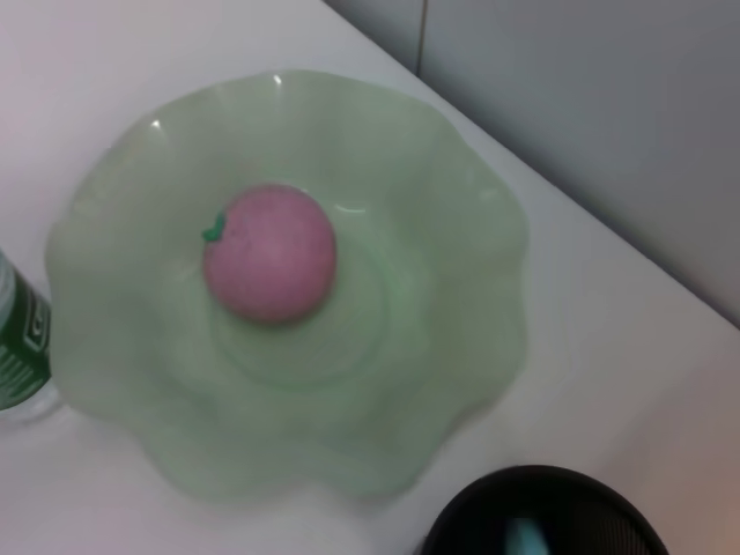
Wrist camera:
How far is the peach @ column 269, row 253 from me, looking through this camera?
12.4 inches
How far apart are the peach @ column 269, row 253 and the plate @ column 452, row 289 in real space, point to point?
3.7 inches
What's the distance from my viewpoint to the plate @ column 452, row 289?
13.7 inches
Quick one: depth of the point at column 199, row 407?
13.4 inches
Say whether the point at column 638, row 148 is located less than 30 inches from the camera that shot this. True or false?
true
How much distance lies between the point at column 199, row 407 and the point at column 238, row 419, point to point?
0.8 inches
